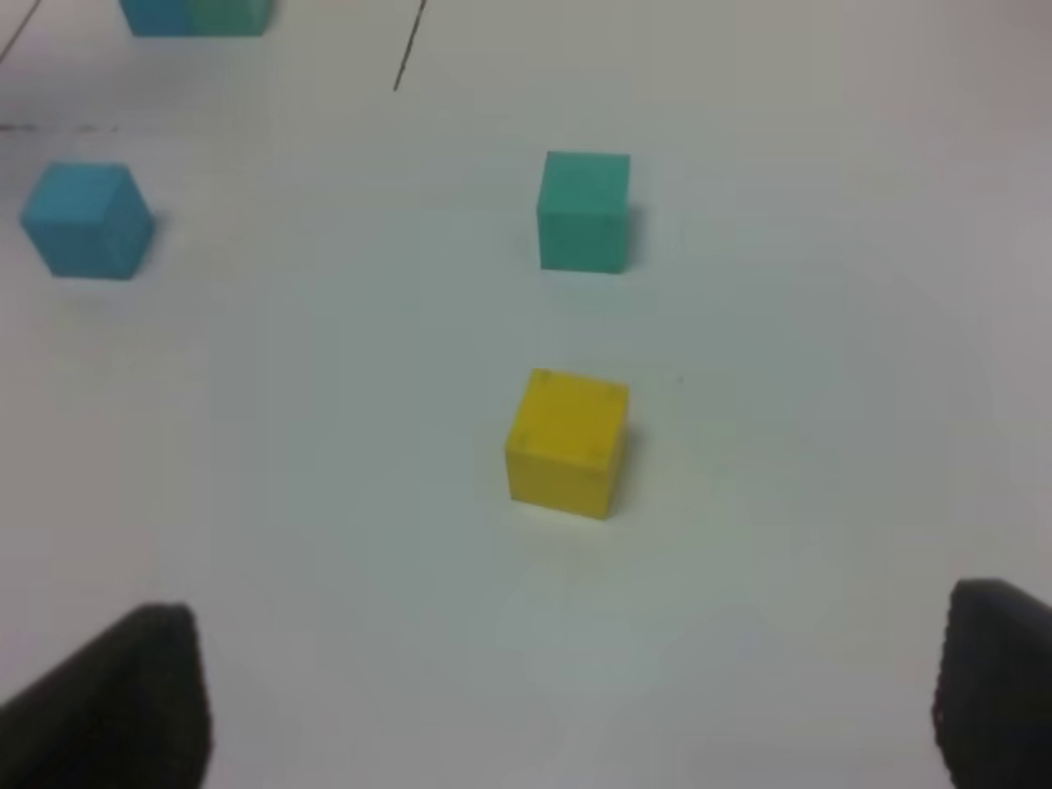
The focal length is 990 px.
Give the depth of the blue block @ (86,217) relative to the camera. -> ~47.2 cm
Estimate the teal-green cube @ (582,206)'s real width, not how big it looks in the image. -> ~4.2 cm
Say the depth of the yellow cube @ (564,444). -> ~38.1 cm
Is the yellow cube @ (564,444) small enough across to fit a 1.8 cm opening? -> no
Estimate depth: the teal-green cube @ (582,206). -> ~46.0 cm
